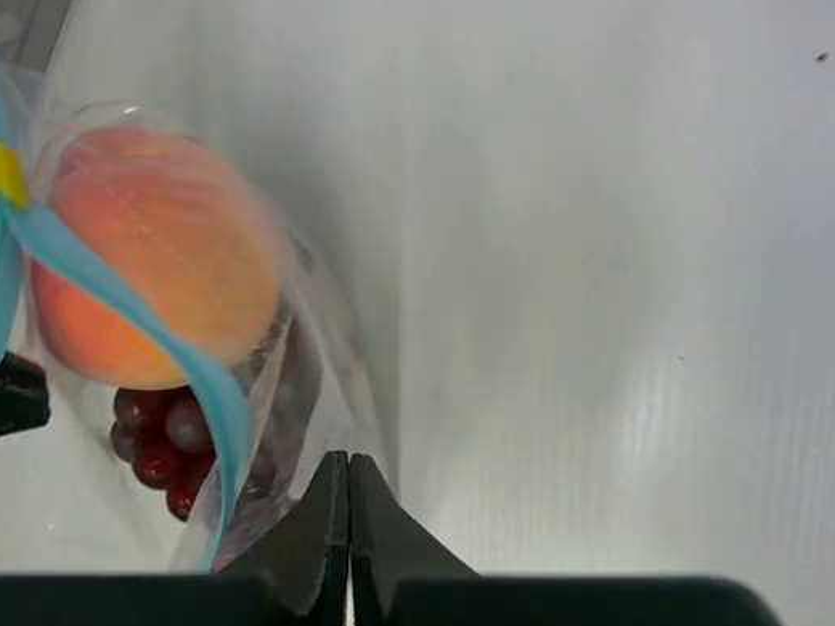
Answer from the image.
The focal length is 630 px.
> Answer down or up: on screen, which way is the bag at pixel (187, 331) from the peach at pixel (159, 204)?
Down
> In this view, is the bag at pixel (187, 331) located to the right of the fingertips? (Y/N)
N
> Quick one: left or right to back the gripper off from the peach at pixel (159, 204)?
Right
